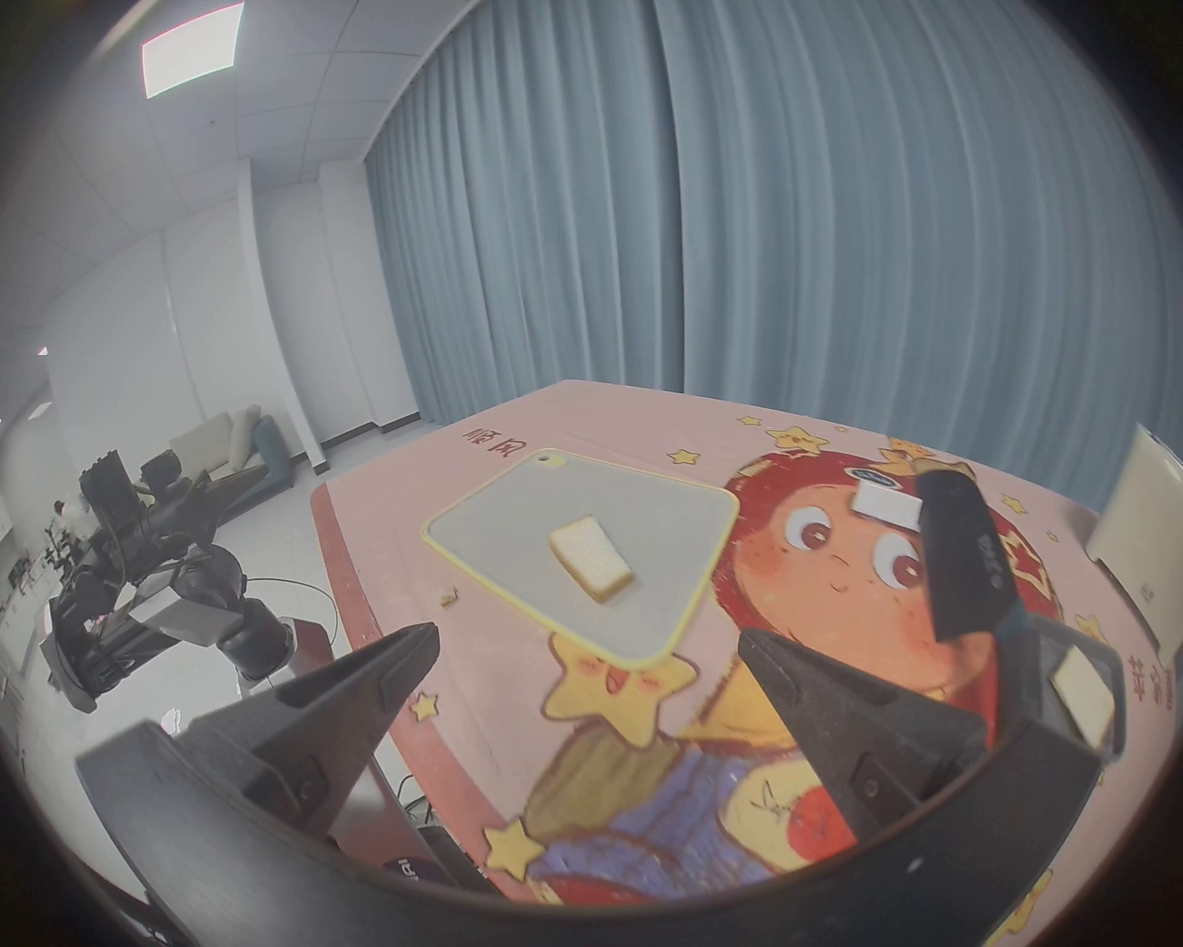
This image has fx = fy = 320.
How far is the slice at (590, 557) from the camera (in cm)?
23.4
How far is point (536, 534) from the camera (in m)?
0.272
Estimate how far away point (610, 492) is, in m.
0.316
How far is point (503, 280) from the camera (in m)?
1.476
